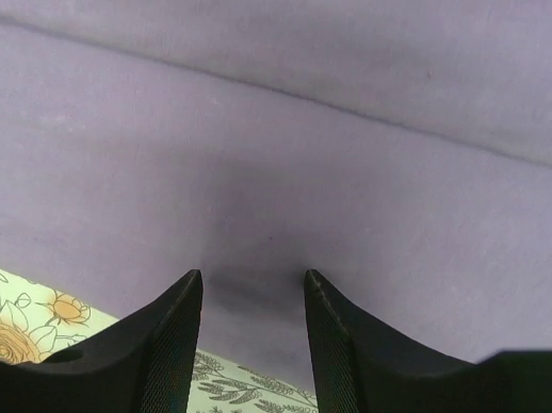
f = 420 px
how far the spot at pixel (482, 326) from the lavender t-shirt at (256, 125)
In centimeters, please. around 10.5 cm
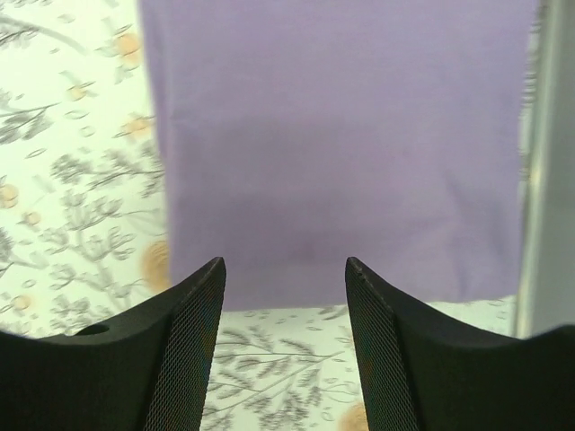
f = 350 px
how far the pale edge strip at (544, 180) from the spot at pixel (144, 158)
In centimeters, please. around 27.6 cm
